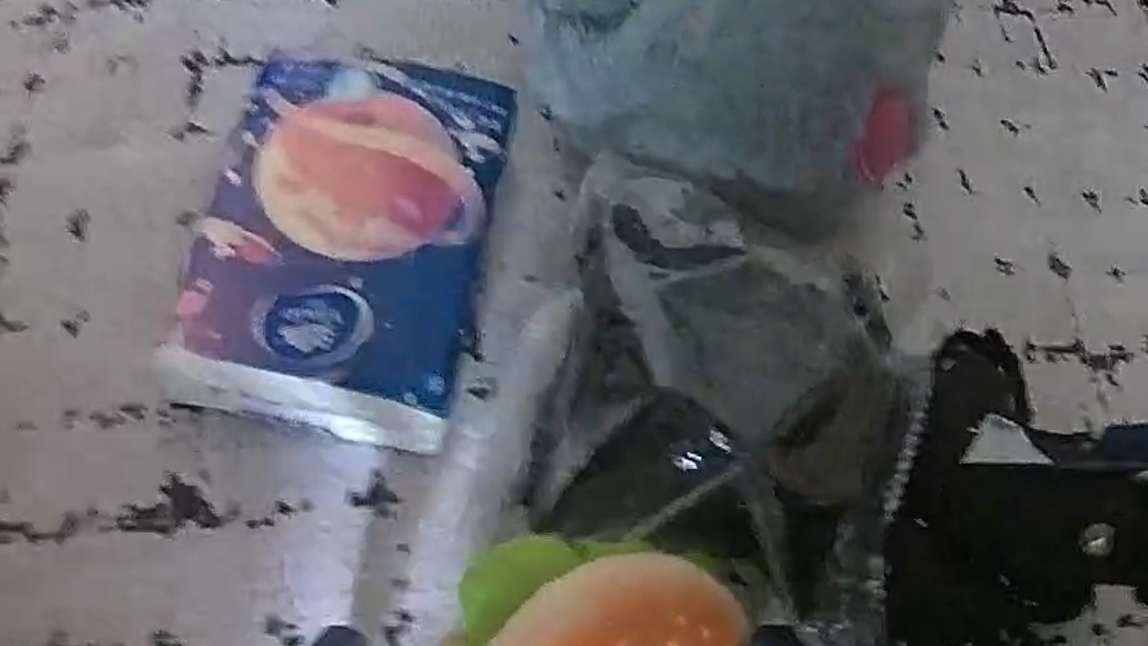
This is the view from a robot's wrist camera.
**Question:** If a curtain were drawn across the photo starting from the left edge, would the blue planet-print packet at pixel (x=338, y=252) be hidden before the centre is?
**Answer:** Yes.

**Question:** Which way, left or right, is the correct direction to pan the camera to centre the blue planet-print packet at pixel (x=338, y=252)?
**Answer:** Left.

